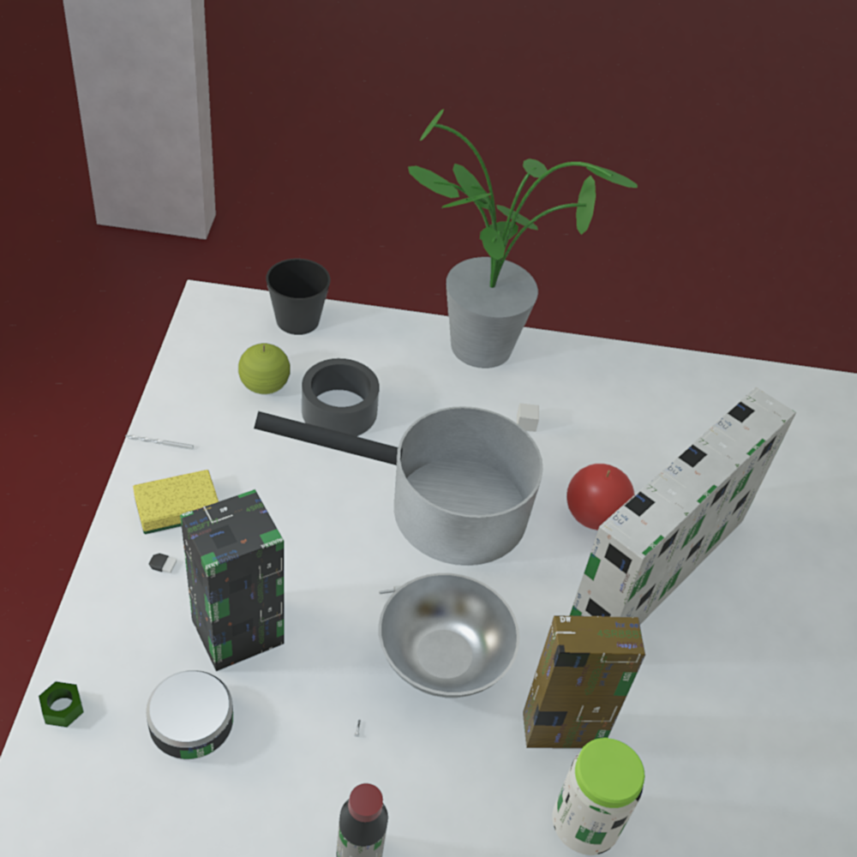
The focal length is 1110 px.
Prompt: What distance is the bowl located at <448, 634> from the camera at (cm)? Answer in a sentence.
Response: Along the camera's viewing axis, the bowl located at <448, 634> is 123 centimetres out.

Prompt: The pot located at <450, 476> — depth (cm)? Answer in a sentence.
Response: The distance between the lens and the pot located at <450, 476> is 138 centimetres.

Prompt: Find the depth of the plug located at <162, 563>. Measure in cm. Answer in a sentence.
Response: The plug located at <162, 563> appears at a camera distance of 125 centimetres.

